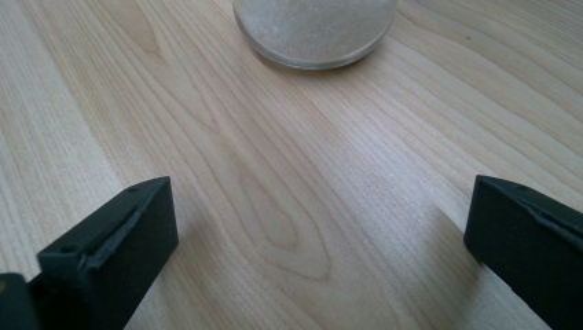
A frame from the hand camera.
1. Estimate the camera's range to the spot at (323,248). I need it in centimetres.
About 11.7 centimetres.
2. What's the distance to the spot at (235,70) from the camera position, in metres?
Depth: 0.159 metres.
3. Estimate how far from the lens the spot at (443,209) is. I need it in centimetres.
I'd estimate 12.4 centimetres.
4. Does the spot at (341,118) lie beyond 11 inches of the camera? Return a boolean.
False
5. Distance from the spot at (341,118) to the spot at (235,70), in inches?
It comes to 2.4 inches.
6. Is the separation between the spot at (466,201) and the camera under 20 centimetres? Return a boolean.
True
